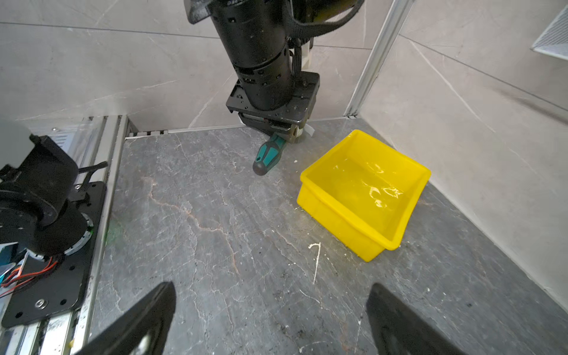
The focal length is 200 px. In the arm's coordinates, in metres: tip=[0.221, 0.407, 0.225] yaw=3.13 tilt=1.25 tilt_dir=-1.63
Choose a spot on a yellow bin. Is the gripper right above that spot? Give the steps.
Yellow bin: pixel (364, 184)
Where the gripper would land: (243, 349)
Offset right in the image ≈ 0.245 m
Offset up in the image ≈ 0.280 m
Image right, in the arm's axes = (cos(yaw), sin(yaw)) = (cos(3.13), sin(3.13)) = (-1.000, 0.012)
Image up, in the arm's axes = (-sin(yaw), cos(yaw)) = (-0.012, -1.000)
Move = offset right · image right + offset up · image up = 0.245 · (-1.000, 0.012) + 0.280 · (-0.012, -1.000) = (-0.248, -0.277) m
Target = tip + move = (0.221, 0.407) + (-0.248, -0.277) = (-0.027, 0.130) m
Length of the move = √((-0.248)² + (-0.277)²) = 0.372 m
Lined up (within 0.02 m)? 0.372 ≥ 0.02, so no
